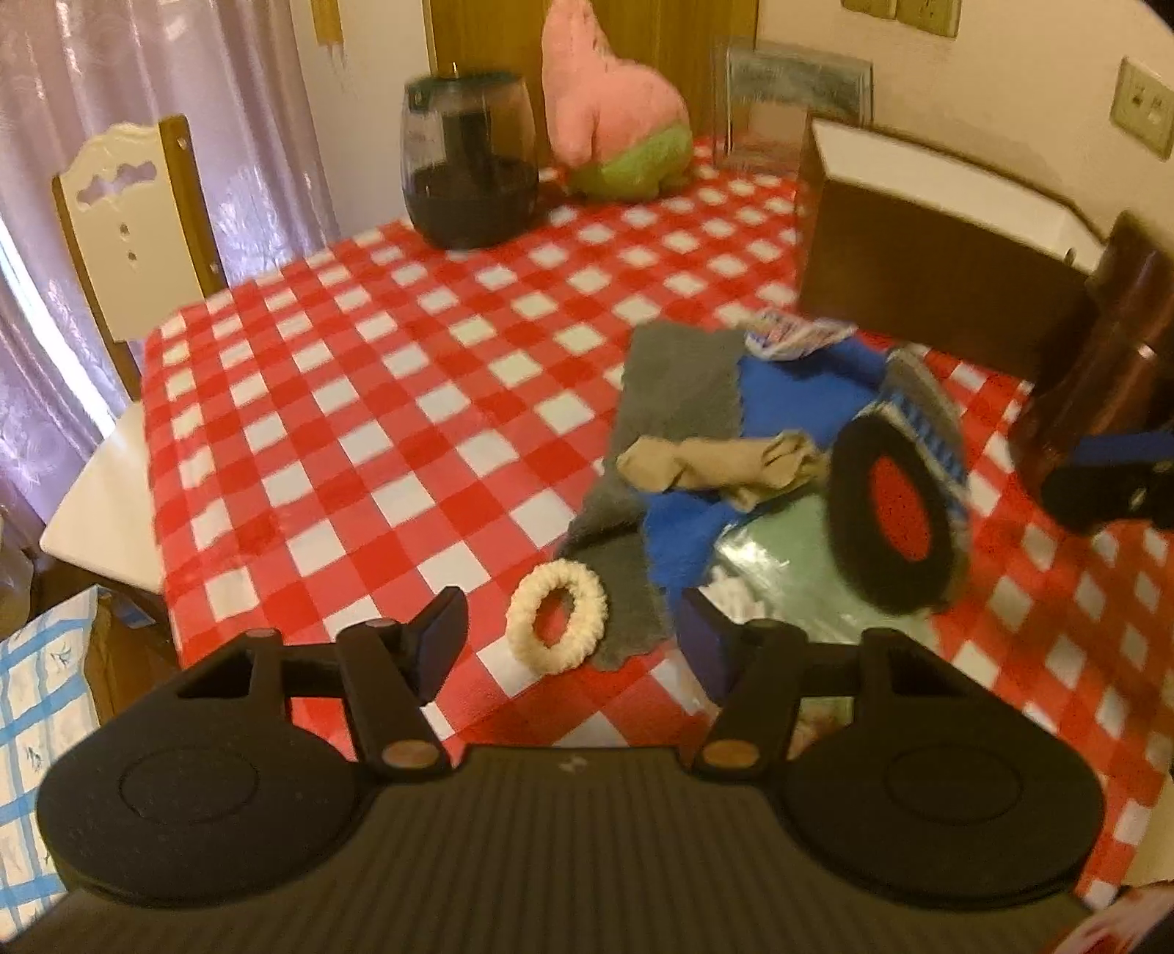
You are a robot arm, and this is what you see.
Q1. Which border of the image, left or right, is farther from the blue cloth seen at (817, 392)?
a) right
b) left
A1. b

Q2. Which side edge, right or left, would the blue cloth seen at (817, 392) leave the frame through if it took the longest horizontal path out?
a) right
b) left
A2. b

